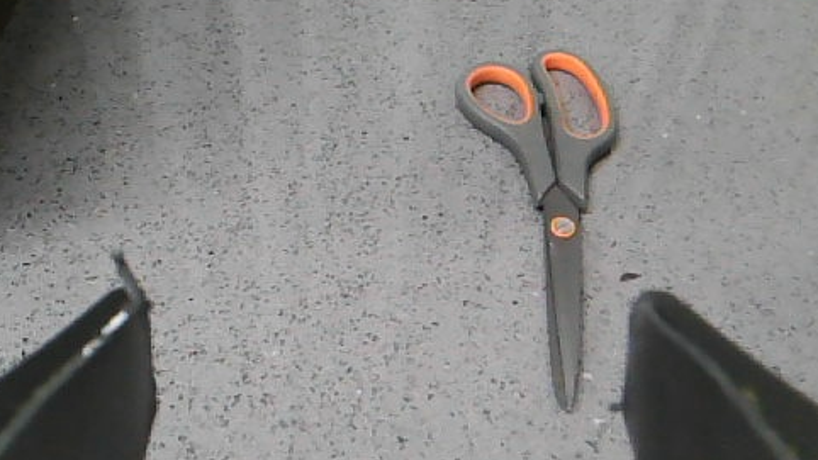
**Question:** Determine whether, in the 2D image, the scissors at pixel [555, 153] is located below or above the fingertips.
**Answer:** The scissors at pixel [555, 153] appears above the fingertips in the 2D image.

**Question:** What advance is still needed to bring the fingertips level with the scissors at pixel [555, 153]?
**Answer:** 25.2 cm or so.

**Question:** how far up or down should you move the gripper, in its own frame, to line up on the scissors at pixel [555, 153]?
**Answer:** It's 7.8 cm down in the gripper's frame.

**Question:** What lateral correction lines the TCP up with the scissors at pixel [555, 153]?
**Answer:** 7.4 cm to the right, roughly.

